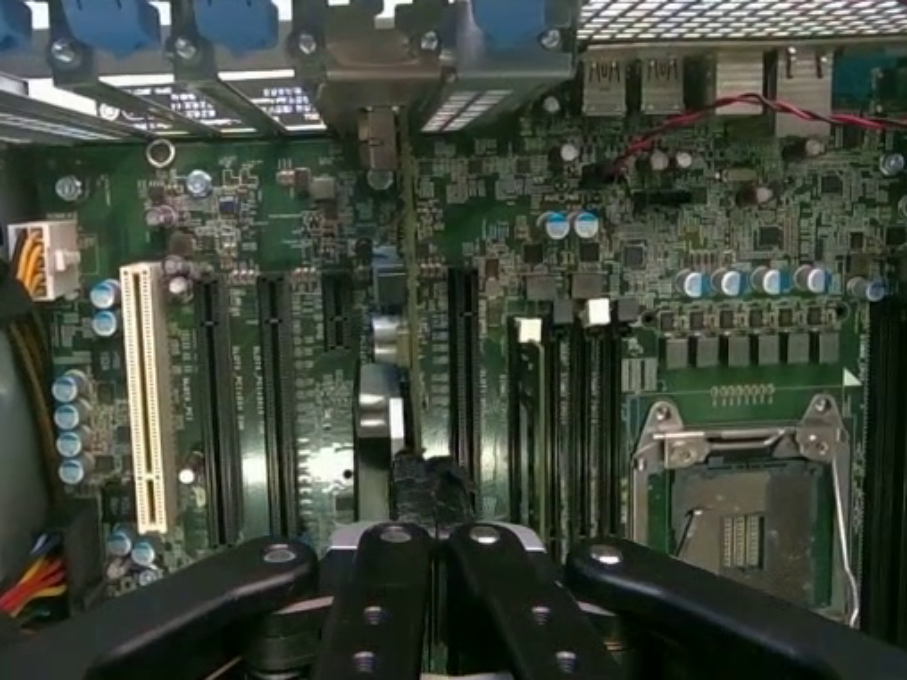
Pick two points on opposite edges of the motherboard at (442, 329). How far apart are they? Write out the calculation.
True span ≈ 27.5 cm
Opposite edges: (49, 314), (868, 347)
Apparent span = √((868 − 49)² + (347 − 314)²) = 820 px
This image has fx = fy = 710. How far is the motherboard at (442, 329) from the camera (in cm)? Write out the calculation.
Depth = focal length × true span ÷ apparent span = 710 × 27.5 ÷ 820 = 23.8 cm
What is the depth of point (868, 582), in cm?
24.3
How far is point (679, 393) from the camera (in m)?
0.237
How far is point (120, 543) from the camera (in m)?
0.229
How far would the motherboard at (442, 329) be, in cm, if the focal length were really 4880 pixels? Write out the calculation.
Depth = focal length × true span ÷ apparent span = 4880 × 27.5 ÷ 820 = 163.7 cm
